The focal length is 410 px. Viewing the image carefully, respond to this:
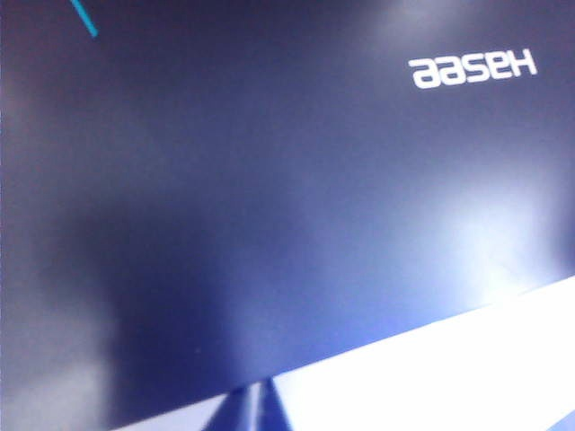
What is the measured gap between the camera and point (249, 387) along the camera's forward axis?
93 millimetres

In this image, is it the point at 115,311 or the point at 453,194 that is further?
the point at 453,194

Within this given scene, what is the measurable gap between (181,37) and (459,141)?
88mm

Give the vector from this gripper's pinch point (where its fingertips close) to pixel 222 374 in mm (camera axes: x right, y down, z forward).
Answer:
(-8, -1, 0)

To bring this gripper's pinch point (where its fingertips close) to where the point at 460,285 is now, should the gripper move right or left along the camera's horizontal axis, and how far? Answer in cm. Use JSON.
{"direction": "right", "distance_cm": 5.5}

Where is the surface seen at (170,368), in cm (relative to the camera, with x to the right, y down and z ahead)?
(-2.8, 3.5, 9.3)

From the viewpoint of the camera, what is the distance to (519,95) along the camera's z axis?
0.449 feet

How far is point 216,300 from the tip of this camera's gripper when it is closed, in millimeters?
20

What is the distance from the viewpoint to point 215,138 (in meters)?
0.109

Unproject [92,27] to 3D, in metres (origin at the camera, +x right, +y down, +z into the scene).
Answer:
(-0.054, -0.051, 0.109)

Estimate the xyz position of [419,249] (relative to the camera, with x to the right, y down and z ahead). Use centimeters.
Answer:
(3.5, 0.9, 11.4)

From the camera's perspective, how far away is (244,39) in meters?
0.119

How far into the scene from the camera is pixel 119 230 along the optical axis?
0.099 metres

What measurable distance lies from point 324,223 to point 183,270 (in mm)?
38

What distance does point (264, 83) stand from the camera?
116 millimetres

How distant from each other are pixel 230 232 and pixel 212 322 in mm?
23

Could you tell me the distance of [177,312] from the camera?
0.096m

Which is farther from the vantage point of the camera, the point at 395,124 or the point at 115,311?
the point at 395,124

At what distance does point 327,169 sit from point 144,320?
0.199 feet

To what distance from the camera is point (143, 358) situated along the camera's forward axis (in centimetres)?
9.3

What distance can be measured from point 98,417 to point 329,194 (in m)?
0.076

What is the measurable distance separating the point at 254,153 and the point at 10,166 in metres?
0.058

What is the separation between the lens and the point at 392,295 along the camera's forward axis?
0.108m
